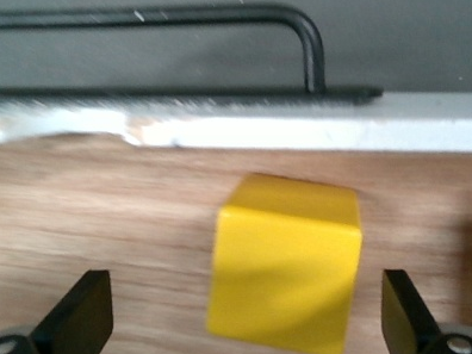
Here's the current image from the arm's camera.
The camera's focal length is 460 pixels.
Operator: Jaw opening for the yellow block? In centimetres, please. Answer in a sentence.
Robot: I'd estimate 4.9 cm.
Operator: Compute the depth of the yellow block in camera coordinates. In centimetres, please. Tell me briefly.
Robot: Looks like 15.7 cm.
